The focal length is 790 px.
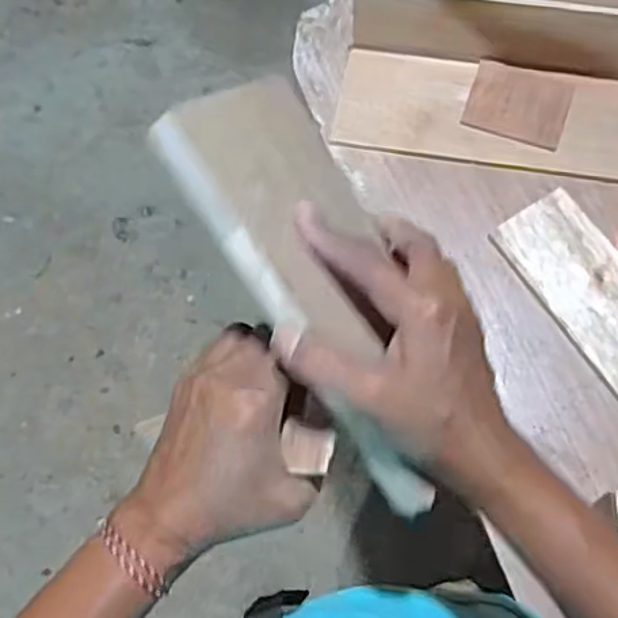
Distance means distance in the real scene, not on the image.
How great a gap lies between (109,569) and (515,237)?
0.403m

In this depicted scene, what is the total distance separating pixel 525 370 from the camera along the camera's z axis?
0.591m

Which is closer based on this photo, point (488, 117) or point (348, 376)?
point (348, 376)

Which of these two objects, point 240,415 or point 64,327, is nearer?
point 240,415

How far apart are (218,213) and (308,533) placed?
3.432 ft

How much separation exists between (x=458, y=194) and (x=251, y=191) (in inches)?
13.17

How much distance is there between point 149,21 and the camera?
169.8cm

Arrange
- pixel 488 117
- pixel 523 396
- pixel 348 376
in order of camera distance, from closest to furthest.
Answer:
pixel 348 376, pixel 523 396, pixel 488 117

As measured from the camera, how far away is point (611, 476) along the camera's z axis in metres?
0.551

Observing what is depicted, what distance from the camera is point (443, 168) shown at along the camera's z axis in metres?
0.656

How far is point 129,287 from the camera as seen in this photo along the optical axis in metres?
1.490

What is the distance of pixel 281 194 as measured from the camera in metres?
0.361

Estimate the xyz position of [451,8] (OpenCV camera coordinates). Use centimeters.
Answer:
(11.5, -24.0, 63.8)

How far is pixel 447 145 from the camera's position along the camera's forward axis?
2.169 ft

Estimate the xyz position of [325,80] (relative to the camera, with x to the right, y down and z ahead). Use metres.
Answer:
(0.015, -0.195, 0.685)

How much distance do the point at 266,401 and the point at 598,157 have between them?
419mm

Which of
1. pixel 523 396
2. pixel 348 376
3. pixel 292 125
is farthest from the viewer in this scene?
pixel 523 396

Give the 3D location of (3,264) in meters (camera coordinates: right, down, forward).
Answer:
(-0.580, -0.082, 1.535)

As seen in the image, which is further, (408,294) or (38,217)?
(38,217)

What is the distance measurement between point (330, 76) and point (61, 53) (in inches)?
46.14

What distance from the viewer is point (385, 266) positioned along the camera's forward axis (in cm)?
35.7

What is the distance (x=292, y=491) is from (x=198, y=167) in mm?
149

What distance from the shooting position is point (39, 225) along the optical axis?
5.079ft
